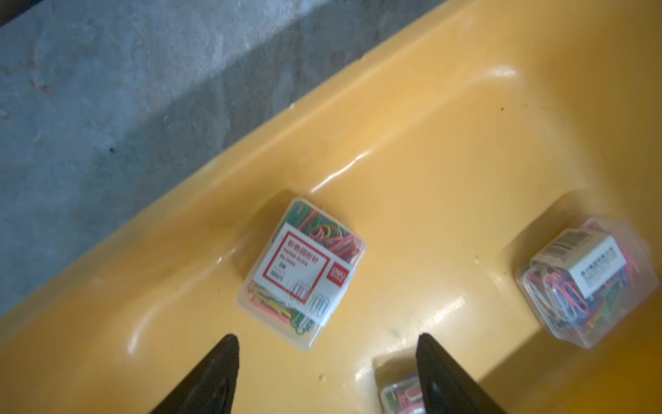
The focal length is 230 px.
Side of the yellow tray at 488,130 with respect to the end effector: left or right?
Right

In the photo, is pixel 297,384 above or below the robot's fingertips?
Below

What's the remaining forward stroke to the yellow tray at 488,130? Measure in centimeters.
10.6 centimeters

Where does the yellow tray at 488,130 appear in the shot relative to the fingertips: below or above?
Above

